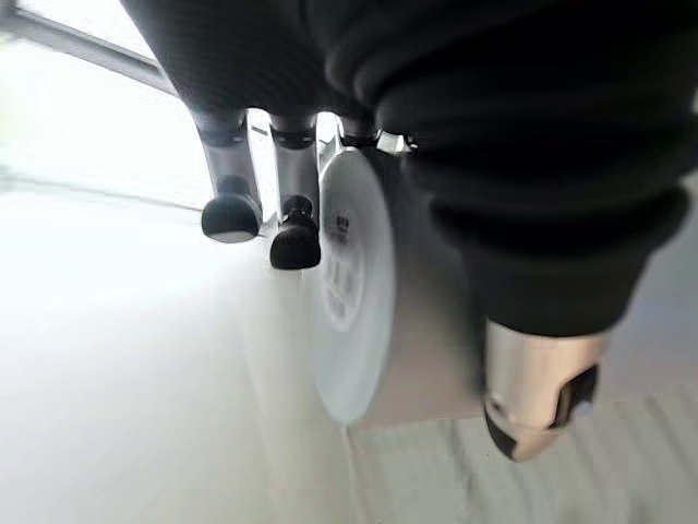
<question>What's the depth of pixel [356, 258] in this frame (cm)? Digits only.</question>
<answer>9.9</answer>
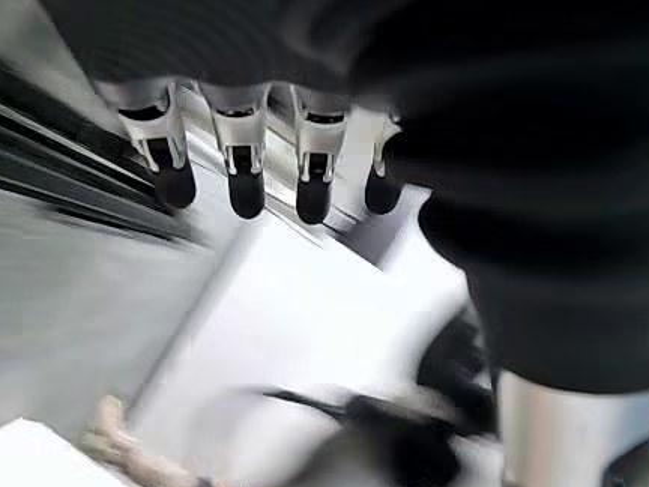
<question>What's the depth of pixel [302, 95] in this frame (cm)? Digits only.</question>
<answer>12.9</answer>
